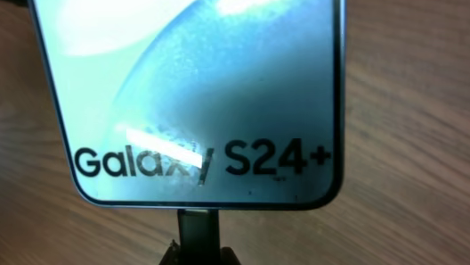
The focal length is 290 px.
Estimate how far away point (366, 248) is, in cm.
20.4
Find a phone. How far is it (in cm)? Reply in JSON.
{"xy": [197, 78], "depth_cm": 6.9}
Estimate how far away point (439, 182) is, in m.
0.192
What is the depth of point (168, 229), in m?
0.247
